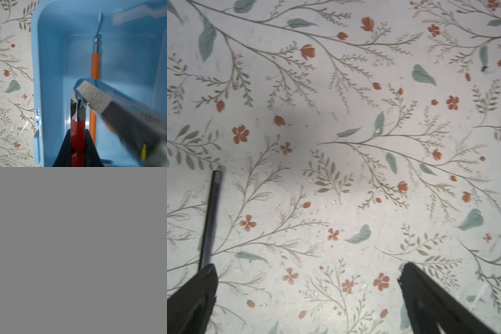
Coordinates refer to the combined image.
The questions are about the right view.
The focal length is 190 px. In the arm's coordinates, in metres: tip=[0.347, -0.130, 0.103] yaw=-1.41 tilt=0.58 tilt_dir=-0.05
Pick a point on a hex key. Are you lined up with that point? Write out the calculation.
Hex key: pixel (211, 216)
Spot straight below the gripper: (294, 232)
Error right in the image ≈ -0.076 m
Error up in the image ≈ 0.016 m
Image right, in the arm's axes = (cos(yaw), sin(yaw)) = (cos(-1.41), sin(-1.41)) = (0.160, -0.987)
Image up, in the arm's axes = (-sin(yaw), cos(yaw)) = (0.987, 0.160)
Move = error right · image right + error up · image up = -0.076 · (0.160, -0.987) + 0.016 · (0.987, 0.160) = (0.004, 0.078) m
Goal = tip + move = (0.347, -0.130) + (0.004, 0.078) = (0.351, -0.052) m
Distance to move = √(0.004² + 0.078²) = 0.078 m
Lined up (within 0.02 m)? 0.078 ≥ 0.02, so no
